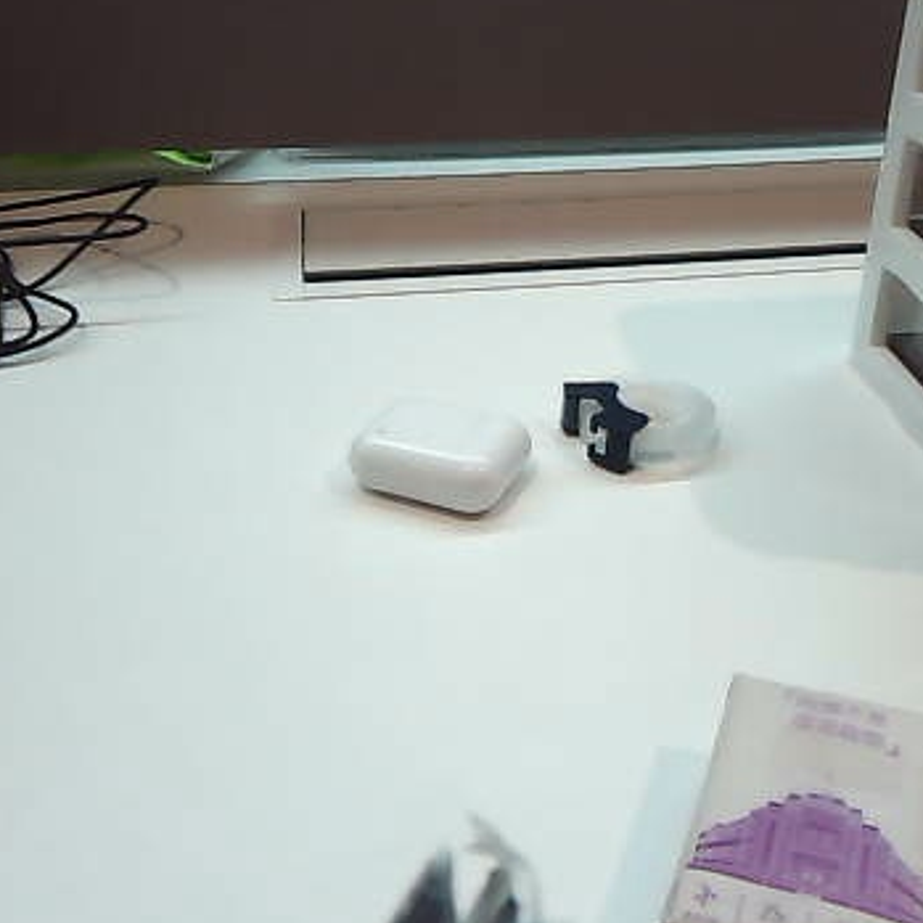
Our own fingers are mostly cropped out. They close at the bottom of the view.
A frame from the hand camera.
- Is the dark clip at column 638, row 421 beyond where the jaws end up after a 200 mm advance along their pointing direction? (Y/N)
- Y
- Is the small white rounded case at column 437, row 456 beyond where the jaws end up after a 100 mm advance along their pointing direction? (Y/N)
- Y
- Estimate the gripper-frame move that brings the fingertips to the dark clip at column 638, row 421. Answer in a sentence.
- The fingertips will meet the dark clip at column 638, row 421 after a gripper-frame move of 25 mm right, 119 mm down and 302 mm forward.
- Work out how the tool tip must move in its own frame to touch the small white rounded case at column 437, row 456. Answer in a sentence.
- Move the gripper 41 mm left, 116 mm down and 271 mm forward.
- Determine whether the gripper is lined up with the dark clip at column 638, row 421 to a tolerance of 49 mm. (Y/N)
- N
